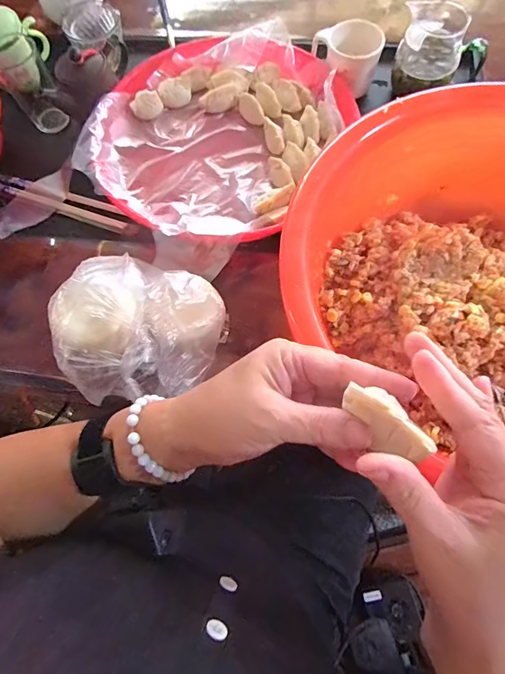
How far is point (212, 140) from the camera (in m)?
0.52
